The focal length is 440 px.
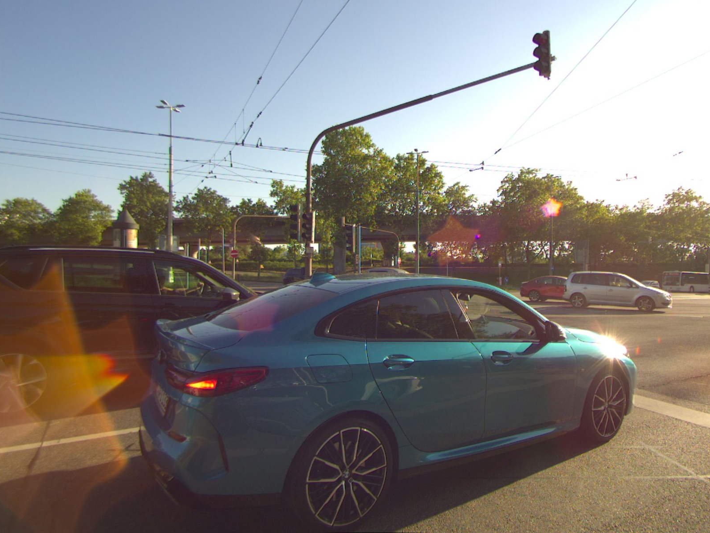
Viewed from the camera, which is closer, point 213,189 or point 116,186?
point 116,186

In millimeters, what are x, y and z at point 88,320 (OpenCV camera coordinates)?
(-2780, 545, 4719)

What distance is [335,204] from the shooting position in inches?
2049

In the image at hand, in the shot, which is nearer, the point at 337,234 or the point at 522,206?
the point at 337,234

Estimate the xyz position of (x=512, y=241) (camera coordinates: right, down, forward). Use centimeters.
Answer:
(2464, -375, 6686)

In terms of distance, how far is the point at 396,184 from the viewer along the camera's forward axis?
52.6 metres

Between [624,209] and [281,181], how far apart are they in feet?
184

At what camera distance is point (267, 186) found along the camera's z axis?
5481cm

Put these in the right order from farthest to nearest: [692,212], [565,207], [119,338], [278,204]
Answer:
1. [692,212]
2. [565,207]
3. [278,204]
4. [119,338]

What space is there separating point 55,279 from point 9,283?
370mm

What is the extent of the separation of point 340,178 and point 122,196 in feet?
131

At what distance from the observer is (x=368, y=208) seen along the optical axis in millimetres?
58512

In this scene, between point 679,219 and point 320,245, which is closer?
point 320,245

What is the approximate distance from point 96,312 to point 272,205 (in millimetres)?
51592

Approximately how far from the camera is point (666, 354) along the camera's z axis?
7778mm

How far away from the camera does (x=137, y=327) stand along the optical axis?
4.90 metres

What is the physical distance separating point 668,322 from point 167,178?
35410 mm

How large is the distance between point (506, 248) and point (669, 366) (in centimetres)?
6463

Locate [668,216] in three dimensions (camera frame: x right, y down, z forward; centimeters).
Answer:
(5697, -878, 7651)

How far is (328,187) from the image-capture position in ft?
155

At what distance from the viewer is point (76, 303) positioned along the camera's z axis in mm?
4677

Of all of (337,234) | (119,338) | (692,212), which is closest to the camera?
(119,338)

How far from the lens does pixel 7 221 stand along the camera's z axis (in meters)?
82.9
